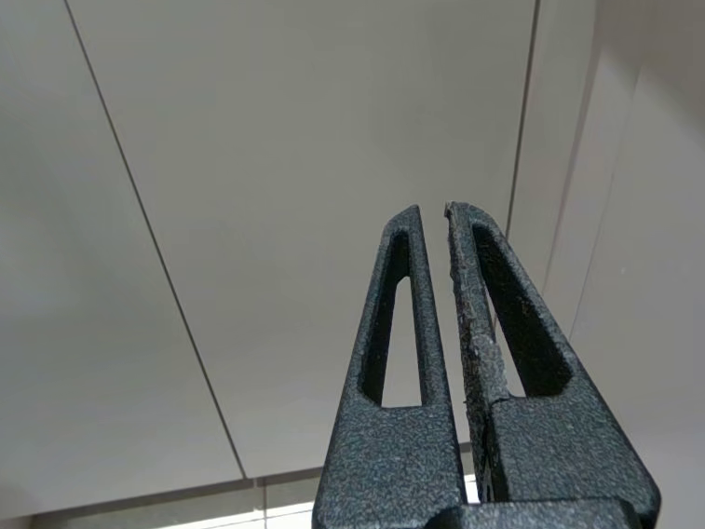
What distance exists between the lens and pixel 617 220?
17.11 inches

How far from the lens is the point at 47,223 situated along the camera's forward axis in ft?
1.628

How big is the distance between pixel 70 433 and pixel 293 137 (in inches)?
17.60

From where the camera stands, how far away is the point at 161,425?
2.293 ft

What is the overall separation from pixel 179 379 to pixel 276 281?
0.566ft

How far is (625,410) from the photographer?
0.482 metres

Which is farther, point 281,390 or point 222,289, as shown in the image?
point 281,390

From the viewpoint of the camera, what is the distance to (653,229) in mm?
390

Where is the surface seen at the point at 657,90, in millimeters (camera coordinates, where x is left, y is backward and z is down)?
(-193, -358, -109)

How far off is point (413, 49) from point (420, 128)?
6.5 cm

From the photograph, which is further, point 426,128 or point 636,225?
point 426,128

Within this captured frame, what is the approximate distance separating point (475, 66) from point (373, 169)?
11.5 cm

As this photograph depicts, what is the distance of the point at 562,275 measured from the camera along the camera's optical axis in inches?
21.99

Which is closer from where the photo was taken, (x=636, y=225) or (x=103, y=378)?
(x=636, y=225)

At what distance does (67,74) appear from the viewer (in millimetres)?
415

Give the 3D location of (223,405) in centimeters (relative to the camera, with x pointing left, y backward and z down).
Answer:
(14.2, -68.8, 15.7)

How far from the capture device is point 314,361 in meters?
0.652

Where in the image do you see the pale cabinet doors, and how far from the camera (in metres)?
[264, 134], 0.461 metres
